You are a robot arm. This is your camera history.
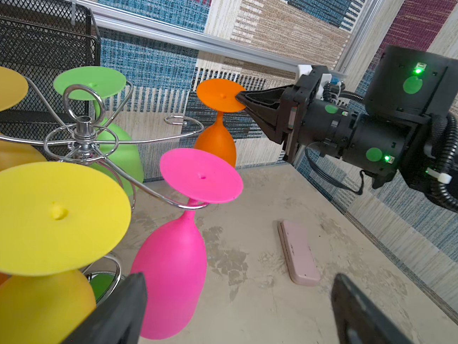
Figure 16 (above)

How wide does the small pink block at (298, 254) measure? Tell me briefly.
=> 7 cm wide.
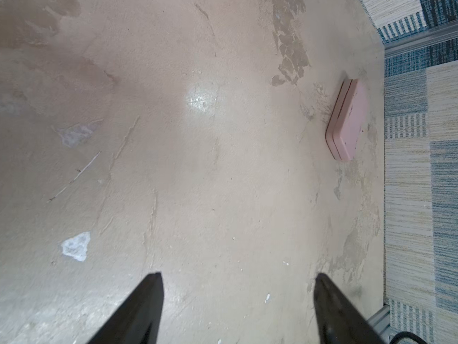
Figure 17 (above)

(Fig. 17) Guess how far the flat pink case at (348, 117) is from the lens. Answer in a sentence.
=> It's about 43 cm away.
